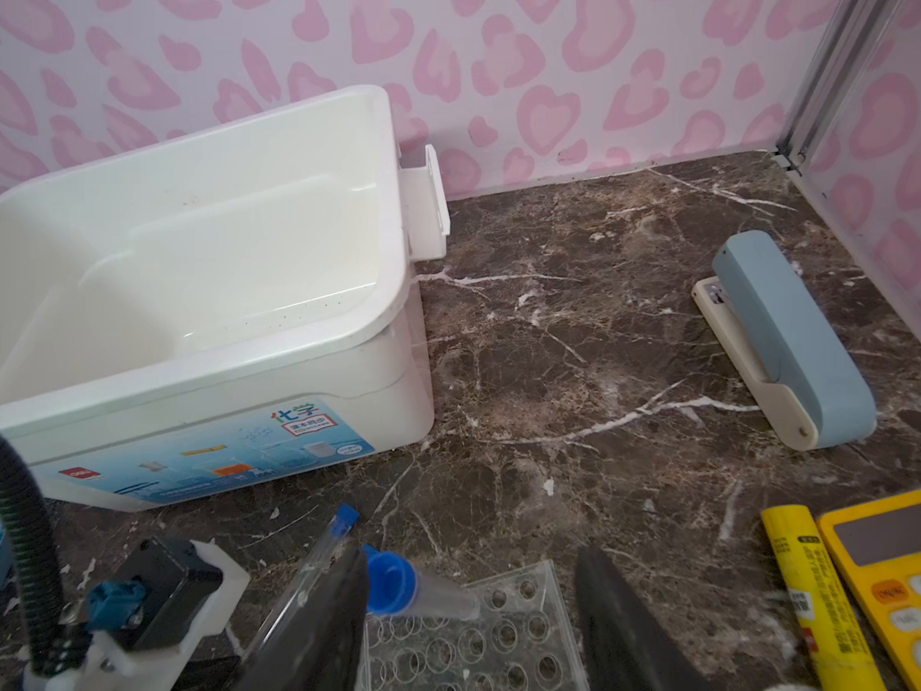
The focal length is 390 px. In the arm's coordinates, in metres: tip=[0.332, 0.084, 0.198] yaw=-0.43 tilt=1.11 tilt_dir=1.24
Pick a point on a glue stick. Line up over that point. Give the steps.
Glue stick: pixel (842, 658)
Where the gripper would land: (519, 618)
Gap right in the picture ≈ 0.161 m
Gap up in the picture ≈ -0.020 m
Picture right, in the arm's axes = (cos(yaw), sin(yaw)) = (cos(-0.43), sin(-0.43)) = (0.909, -0.417)
Picture up, in the arm's axes = (-sin(yaw), cos(yaw)) = (0.417, 0.909)
Move = gap right × picture right + gap up × picture up = 0.161 × (0.909, -0.417) + (-0.020) × (0.417, 0.909) = (0.138, -0.085) m
Target = tip + move = (0.332, 0.084) + (0.138, -0.085) = (0.470, -0.001) m
Distance to move = √(0.138² + (-0.085)²) = 0.162 m
Lined up already (within 0.02 m)? 0.162 ≥ 0.02, so no
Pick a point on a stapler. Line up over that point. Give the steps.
Stapler: pixel (792, 361)
Where the gripper would land: (519, 618)
Gap right in the picture ≈ 0.192 m
Gap up in the picture ≈ 0.126 m
Picture right, in the arm's axes = (cos(yaw), sin(yaw)) = (cos(-0.43), sin(-0.43)) = (0.909, -0.417)
Picture up, in the arm's axes = (-sin(yaw), cos(yaw)) = (0.417, 0.909)
Move = gap right × picture right + gap up × picture up = 0.192 × (0.909, -0.417) + 0.126 × (0.417, 0.909) = (0.227, 0.034) m
Target = tip + move = (0.332, 0.084) + (0.227, 0.034) = (0.559, 0.118) m
Distance to move = √(0.227² + 0.034²) = 0.230 m
Lined up already (within 0.02 m)? 0.230 ≥ 0.02, so no
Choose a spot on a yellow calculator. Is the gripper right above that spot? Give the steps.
Yellow calculator: pixel (884, 536)
Where the gripper would land: (519, 618)
Gap right in the picture ≈ 0.214 m
Gap up in the picture ≈ 0.033 m
Picture right, in the arm's axes = (cos(yaw), sin(yaw)) = (cos(-0.43), sin(-0.43)) = (0.909, -0.417)
Picture up, in the arm's axes = (-sin(yaw), cos(yaw)) = (0.417, 0.909)
Move = gap right × picture right + gap up × picture up = 0.214 × (0.909, -0.417) + 0.033 × (0.417, 0.909) = (0.208, -0.059) m
Target = tip + move = (0.332, 0.084) + (0.208, -0.059) = (0.540, 0.025) m
Distance to move = √(0.208² + (-0.059)²) = 0.216 m
Lined up (within 0.02 m)? 0.216 ≥ 0.02, so no
